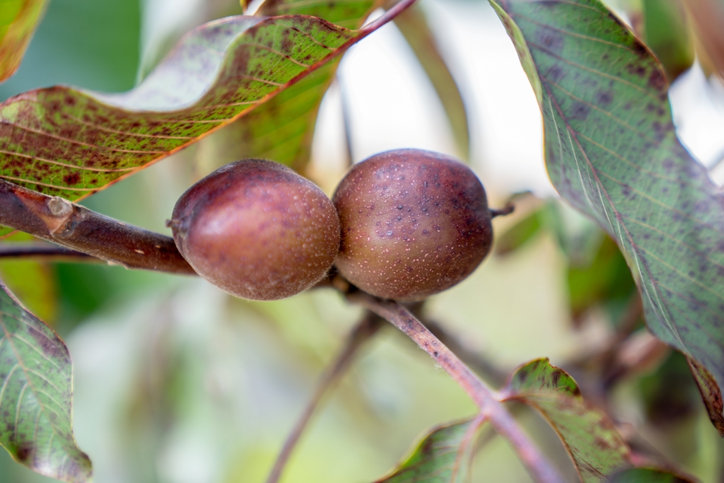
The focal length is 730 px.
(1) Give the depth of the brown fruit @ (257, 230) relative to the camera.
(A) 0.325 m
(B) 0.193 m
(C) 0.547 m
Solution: B
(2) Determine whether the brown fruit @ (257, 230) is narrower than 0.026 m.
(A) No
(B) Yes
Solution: A
